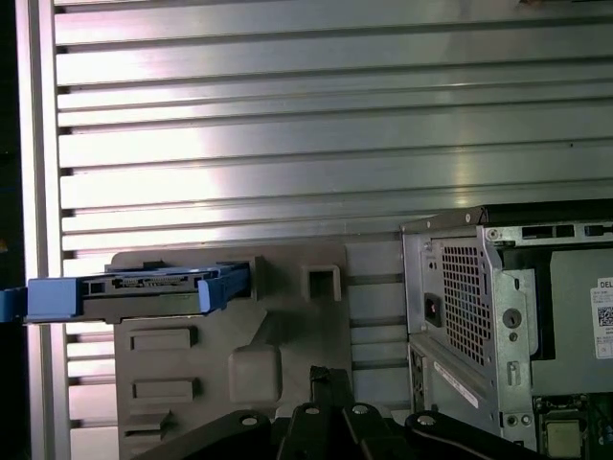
If I'm looking through this camera, how far away is the surface at (331,318), in centimeters? -> 35.0
Compute the depth of the surface at (125,399) in camera coordinates. I need it in centimeters. -> 34.4
What's the as-the-crow-flies distance from the surface at (152,378) to the surface at (125,399), in centimeters? -> 3.2
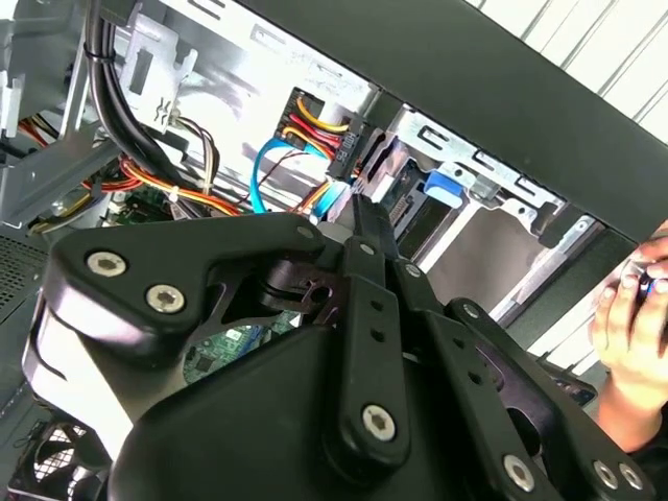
If I'm looking through this camera, how far away is the surface at (628,263), in centimeters? -> 38.8
Compute the depth of the surface at (522,161) in camera coordinates. I need it in centimeters. -> 15.6
What's the as-the-crow-flies distance from the surface at (236,49) to the surface at (380,151), in centimeters? -> 14.7
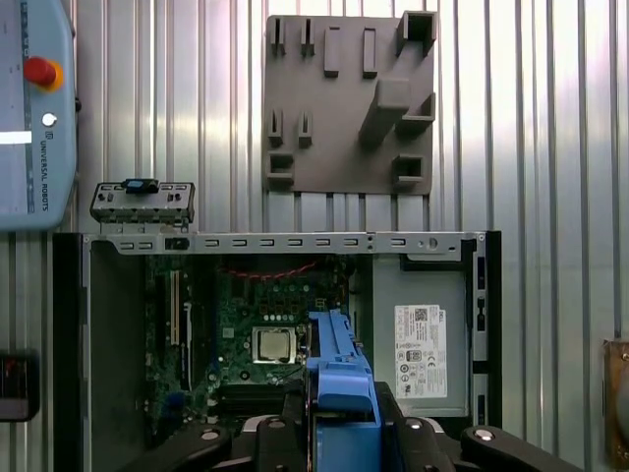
If I'm looking through this camera, how far away is the surface at (463,36), in centimeters? -> 48.3
Compute the depth of the surface at (283,448) in camera coordinates. I need it in centimeters. -> 9.6
What's the as-the-crow-flies distance from the surface at (196,406) to the surface at (528,182), in centimeters? -> 48.9
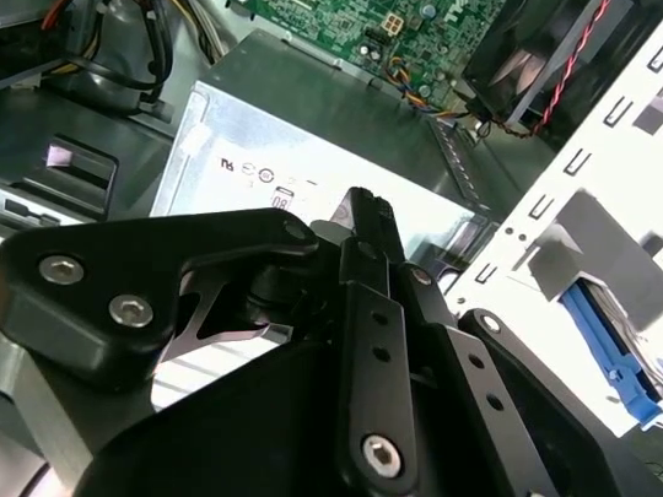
If I'm looking through this camera, how far away is the surface at (546,268), in centimeters? -> 40.0
Compute the depth of the surface at (74,268) in camera coordinates. I need it in centimeters. -> 7.6
What's the as-the-crow-flies distance from the surface at (125,249) to the surface at (74,268), in centimeters? -> 1.0
